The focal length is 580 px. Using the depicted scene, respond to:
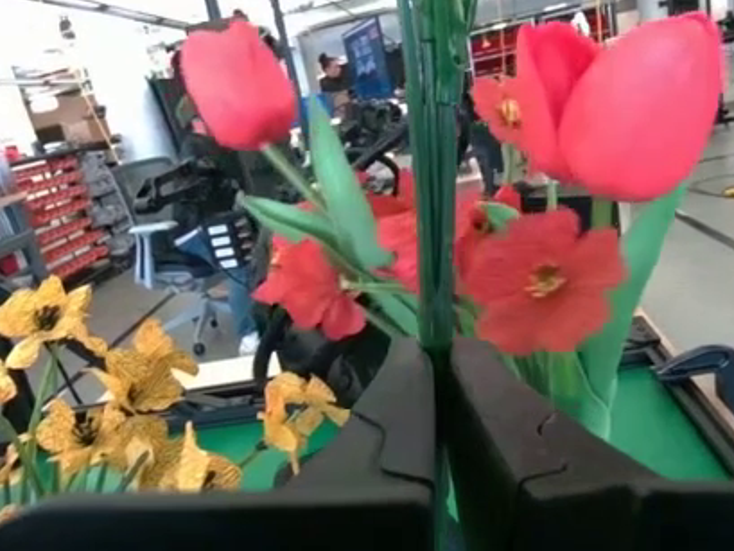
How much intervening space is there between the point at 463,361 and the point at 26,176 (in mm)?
5604

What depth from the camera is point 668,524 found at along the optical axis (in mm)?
36

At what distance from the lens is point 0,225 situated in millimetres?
4448

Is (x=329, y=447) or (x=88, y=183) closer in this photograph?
(x=329, y=447)

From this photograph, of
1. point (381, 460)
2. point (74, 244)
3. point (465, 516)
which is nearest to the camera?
point (381, 460)

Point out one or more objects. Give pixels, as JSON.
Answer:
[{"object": "thin green stem", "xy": [431, 130]}]

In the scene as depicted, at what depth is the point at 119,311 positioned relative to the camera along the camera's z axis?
4.298 m

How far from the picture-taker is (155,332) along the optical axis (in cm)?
23.9

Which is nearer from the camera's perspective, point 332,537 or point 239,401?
point 332,537

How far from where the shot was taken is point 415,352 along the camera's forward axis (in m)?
0.095

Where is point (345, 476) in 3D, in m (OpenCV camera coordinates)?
(-0.002, 0.020, 0.059)

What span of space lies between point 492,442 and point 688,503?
0.034 meters

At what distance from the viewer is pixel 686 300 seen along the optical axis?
2.687 metres

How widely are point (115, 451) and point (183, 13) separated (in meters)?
5.670

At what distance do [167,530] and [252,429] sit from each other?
65.8 centimetres

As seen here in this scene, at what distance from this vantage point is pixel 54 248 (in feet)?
16.471

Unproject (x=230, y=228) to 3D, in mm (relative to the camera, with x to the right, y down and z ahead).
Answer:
(-498, -171, 2128)

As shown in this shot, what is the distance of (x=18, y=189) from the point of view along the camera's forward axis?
468.2 centimetres
